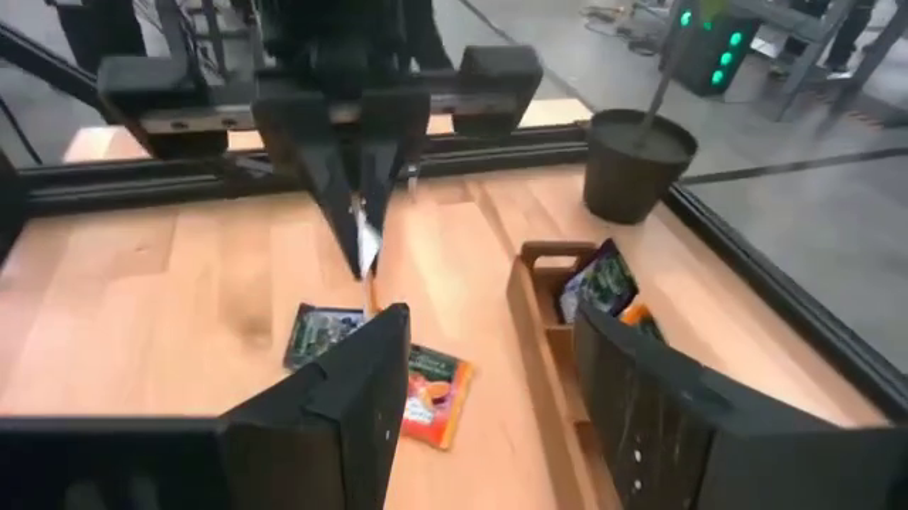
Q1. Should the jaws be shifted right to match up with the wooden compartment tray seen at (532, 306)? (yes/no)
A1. yes

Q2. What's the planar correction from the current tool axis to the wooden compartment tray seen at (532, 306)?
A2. To center the wooden compartment tray seen at (532, 306) on the tool axis, the gripper moves 5.4 cm right and 11.8 cm down.

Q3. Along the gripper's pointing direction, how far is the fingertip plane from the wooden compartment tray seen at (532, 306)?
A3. The wooden compartment tray seen at (532, 306) is 24.2 cm ahead.

